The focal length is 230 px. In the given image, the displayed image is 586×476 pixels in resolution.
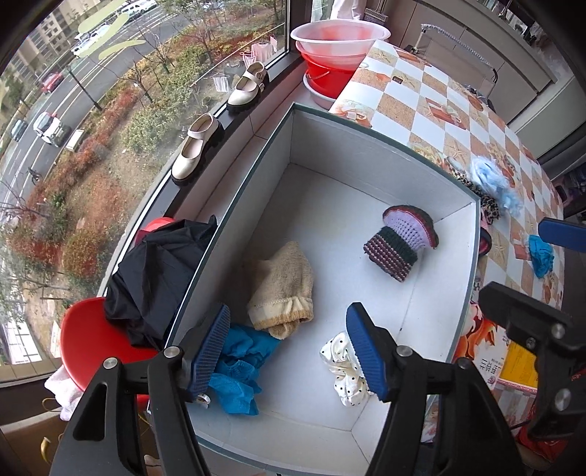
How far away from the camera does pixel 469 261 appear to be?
162 mm

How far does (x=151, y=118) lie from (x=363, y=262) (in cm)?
210.1

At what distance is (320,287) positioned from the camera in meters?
0.242

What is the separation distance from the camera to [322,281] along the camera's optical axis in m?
0.243

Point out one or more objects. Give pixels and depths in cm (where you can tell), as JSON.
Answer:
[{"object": "small blue cloth", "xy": [540, 254]}, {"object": "white polka-dot scrunchie", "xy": [342, 370], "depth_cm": 22.2}, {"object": "white open box", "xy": [366, 154]}, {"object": "crumpled blue cloth", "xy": [238, 370], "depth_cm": 19.5}, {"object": "beige knit sock", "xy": [282, 289]}, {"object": "purple striped knit bootie", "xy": [401, 241], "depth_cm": 22.6}]

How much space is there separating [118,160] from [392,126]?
1981 millimetres

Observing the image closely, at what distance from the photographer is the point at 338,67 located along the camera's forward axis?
66.4cm

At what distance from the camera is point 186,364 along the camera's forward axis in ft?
0.213

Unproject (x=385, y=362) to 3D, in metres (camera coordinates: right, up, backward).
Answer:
(0.034, -0.039, -0.066)

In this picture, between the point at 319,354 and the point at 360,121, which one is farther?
the point at 360,121

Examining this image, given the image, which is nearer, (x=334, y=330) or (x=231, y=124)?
(x=334, y=330)

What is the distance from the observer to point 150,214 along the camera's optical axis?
2.060 ft

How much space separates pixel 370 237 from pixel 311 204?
81 millimetres

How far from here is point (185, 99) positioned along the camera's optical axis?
1.489m

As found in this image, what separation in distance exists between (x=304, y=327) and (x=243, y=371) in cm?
8.1

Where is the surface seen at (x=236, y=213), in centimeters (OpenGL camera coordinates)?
(-4.2, 3.0, -18.2)

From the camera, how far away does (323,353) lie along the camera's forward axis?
0.226 meters
